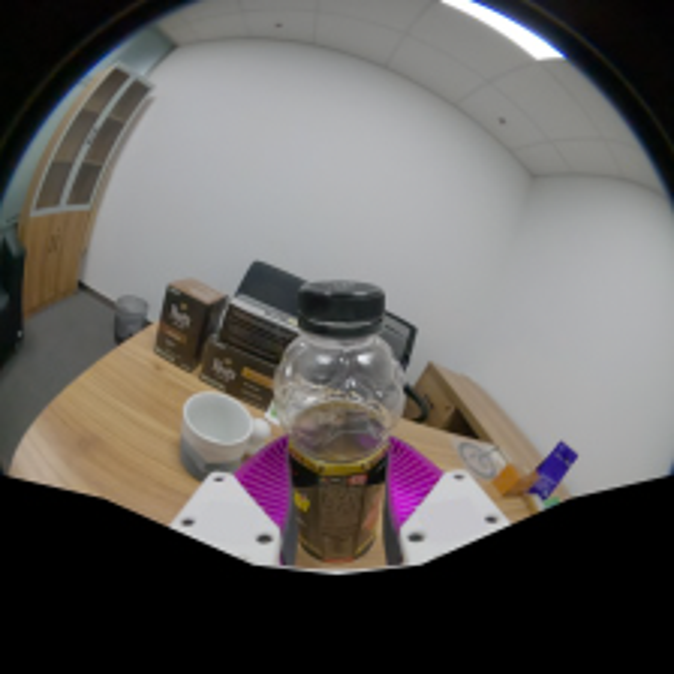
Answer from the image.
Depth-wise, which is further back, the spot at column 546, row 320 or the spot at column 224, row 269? spot at column 224, row 269
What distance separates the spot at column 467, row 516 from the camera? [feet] 0.2
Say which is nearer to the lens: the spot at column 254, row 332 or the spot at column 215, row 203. spot at column 254, row 332
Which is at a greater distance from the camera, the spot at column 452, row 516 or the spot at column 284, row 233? spot at column 284, row 233
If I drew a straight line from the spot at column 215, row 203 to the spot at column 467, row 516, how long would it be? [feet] 6.0
